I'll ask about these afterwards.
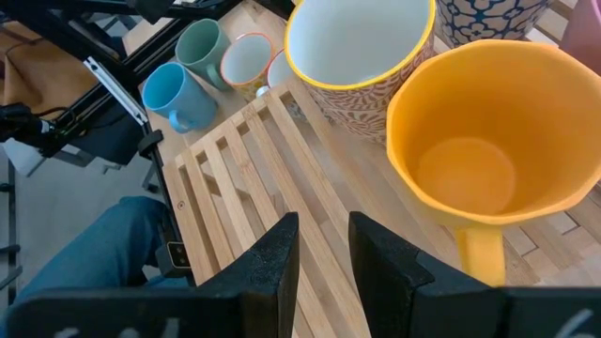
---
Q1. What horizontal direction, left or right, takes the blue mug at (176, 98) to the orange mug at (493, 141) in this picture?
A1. Right

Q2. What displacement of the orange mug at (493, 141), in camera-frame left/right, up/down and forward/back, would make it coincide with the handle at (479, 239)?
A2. Left by 4.6 cm, down by 5.3 cm and back by 6.0 cm

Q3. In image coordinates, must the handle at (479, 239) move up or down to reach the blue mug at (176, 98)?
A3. Up

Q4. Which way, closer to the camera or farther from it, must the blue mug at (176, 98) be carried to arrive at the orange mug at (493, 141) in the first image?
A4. Closer

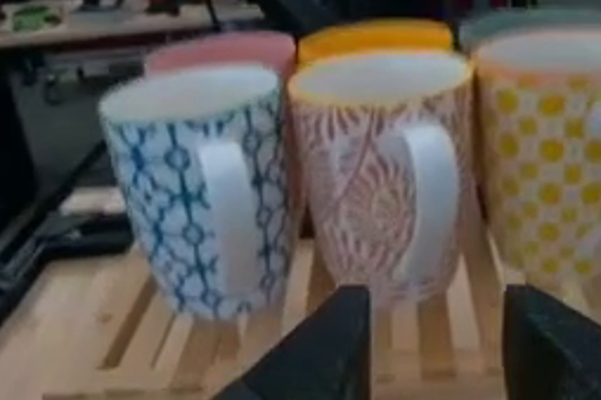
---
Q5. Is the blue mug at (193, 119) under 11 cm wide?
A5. Yes

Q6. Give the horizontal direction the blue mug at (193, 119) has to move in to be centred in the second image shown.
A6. Right

